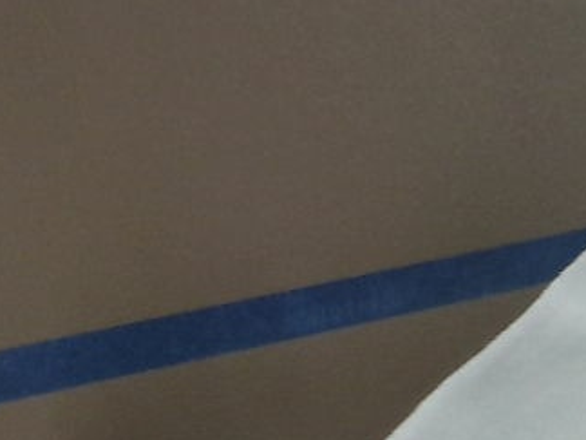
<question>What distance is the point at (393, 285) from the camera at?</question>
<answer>0.177 m.</answer>
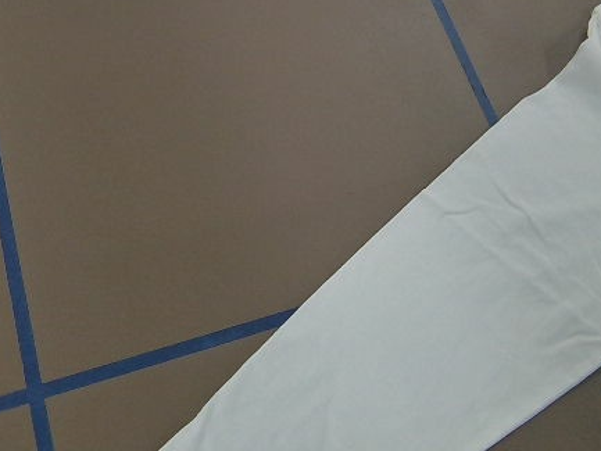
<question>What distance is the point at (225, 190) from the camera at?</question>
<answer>0.503 m.</answer>
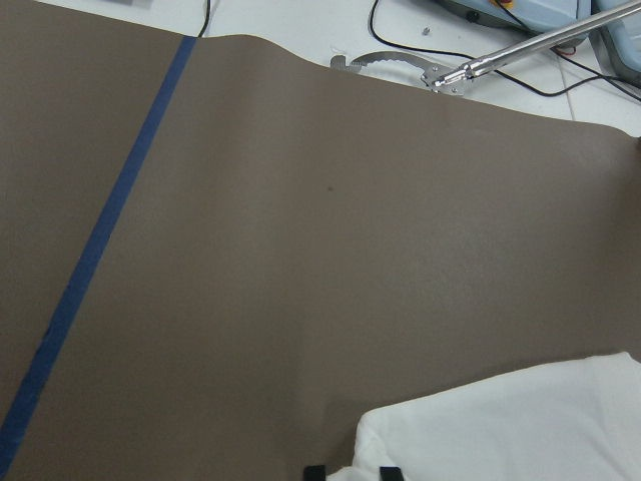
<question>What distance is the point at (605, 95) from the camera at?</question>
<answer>0.591 m.</answer>
